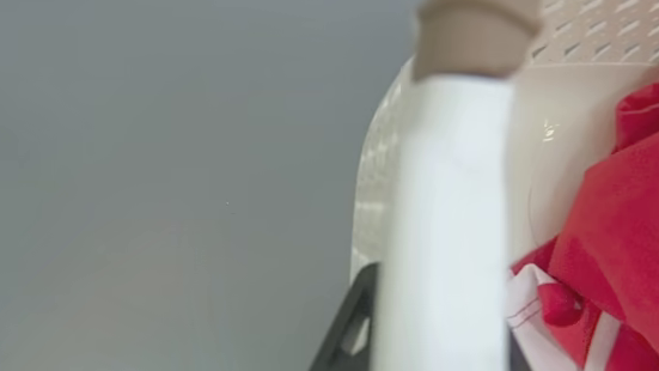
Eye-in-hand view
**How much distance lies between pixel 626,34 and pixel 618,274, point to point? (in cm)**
8 centimetres

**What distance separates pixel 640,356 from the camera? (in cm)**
17 centimetres

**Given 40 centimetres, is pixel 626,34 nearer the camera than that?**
yes

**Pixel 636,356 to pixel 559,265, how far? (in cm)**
4 centimetres

